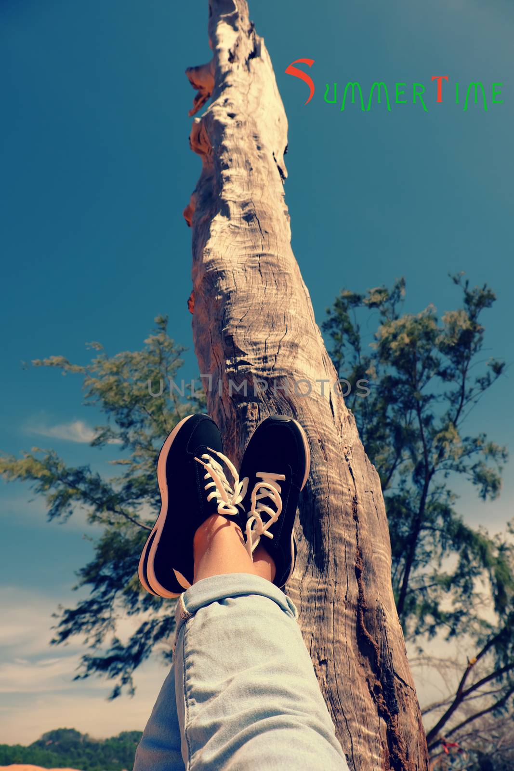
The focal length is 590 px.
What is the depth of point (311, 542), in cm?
87.1
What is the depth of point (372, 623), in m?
0.80
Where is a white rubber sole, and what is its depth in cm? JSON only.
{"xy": [159, 526], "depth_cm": 86.5}
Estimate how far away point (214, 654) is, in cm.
58.7
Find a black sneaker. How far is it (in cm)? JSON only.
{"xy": [187, 503], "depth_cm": 86.9}
